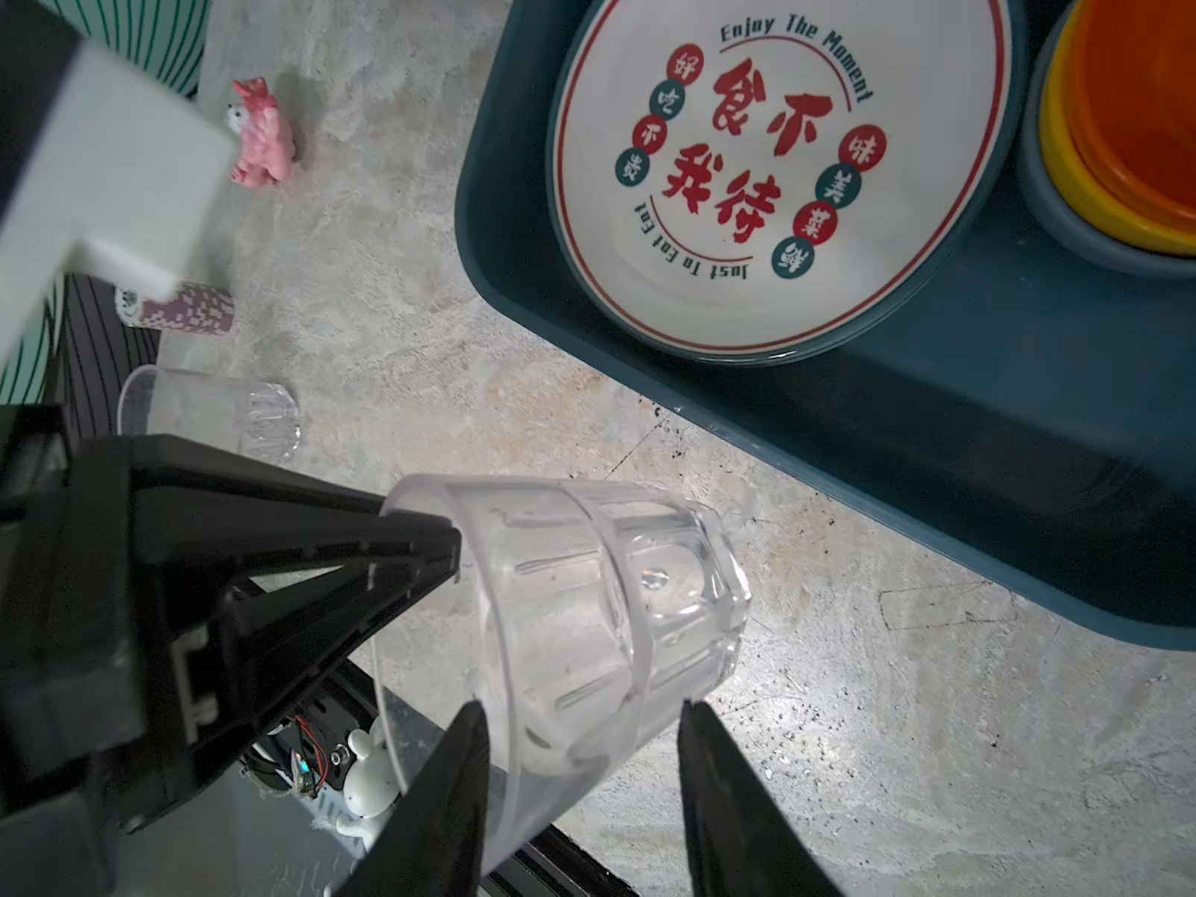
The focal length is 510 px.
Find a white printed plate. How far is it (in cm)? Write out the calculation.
Pixel: (778, 147)
Edge pixels: (549, 182), (990, 182)
Size in pixels = 990 - 549 = 441 px
True size ≈ 19.0 cm
Distance from the camera = focal length × true size / size in pixels = 510 × 19.0 / 441 = 22.0 cm
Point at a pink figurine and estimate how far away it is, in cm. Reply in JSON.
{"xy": [264, 160], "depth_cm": 37.3}
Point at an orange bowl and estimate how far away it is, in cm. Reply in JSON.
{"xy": [1171, 79], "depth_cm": 15.2}
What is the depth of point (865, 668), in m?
0.262
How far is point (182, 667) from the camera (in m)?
0.103
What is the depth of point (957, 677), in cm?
24.6
